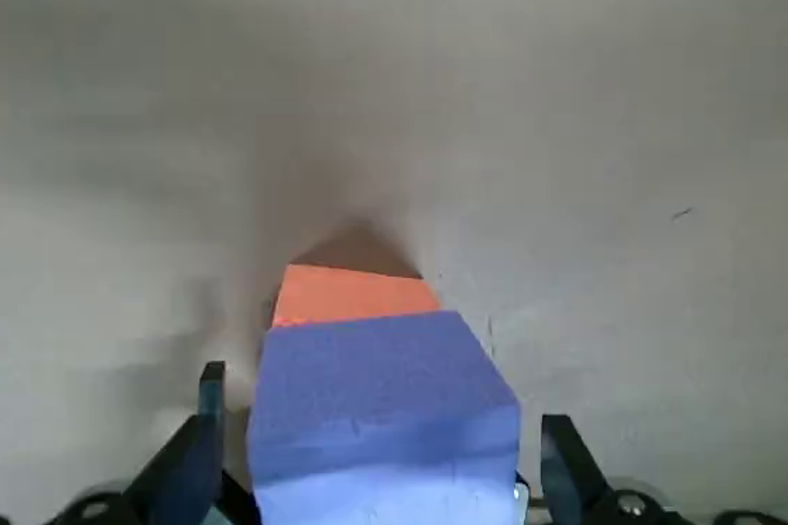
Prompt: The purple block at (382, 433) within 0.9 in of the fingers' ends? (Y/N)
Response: N

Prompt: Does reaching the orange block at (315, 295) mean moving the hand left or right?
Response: Left

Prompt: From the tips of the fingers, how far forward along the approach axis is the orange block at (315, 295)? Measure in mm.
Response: 43 mm

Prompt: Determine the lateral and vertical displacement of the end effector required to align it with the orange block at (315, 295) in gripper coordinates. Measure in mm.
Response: Left: 27 mm, up: 26 mm

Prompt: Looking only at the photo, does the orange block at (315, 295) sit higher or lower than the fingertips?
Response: Higher

